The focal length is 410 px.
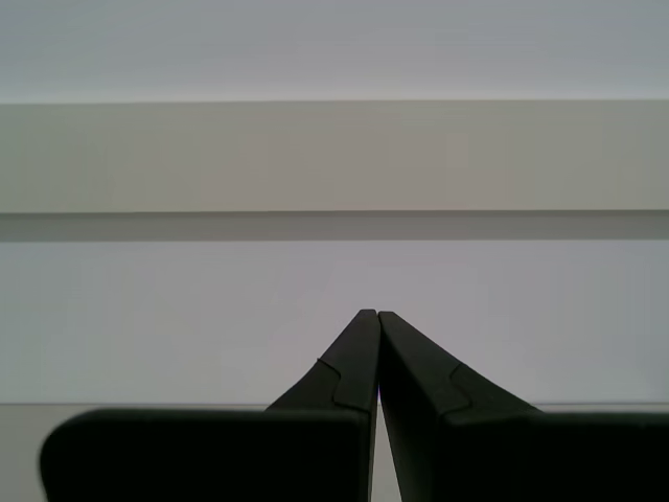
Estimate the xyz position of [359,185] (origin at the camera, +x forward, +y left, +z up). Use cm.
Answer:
(45.6, -2.0, 7.6)

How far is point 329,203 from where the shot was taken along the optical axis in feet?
1.509

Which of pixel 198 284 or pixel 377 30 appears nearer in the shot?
pixel 377 30

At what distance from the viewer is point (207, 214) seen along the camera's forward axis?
500 millimetres

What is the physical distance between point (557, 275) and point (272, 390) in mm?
415

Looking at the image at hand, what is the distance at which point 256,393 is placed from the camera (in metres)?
0.571

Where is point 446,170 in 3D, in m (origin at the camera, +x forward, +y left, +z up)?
(0.450, -0.117, 0.091)

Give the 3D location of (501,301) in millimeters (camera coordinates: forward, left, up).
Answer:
(533, -211, -65)

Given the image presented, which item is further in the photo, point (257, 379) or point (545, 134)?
point (257, 379)

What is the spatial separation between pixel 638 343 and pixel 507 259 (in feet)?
0.743

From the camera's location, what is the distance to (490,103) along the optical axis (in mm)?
424

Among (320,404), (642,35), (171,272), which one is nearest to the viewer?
(320,404)

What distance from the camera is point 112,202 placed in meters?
0.463

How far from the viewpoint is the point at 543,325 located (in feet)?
1.778

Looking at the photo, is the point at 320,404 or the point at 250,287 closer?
the point at 320,404

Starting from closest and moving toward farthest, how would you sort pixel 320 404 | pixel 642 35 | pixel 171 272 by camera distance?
pixel 320 404, pixel 642 35, pixel 171 272

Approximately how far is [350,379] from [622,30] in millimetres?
517

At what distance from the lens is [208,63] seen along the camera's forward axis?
43.3 cm

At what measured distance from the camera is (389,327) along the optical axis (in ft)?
0.306

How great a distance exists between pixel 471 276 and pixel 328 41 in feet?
1.076

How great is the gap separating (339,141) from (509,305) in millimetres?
310

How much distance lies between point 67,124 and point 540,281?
591 mm

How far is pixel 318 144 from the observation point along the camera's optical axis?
0.444 metres
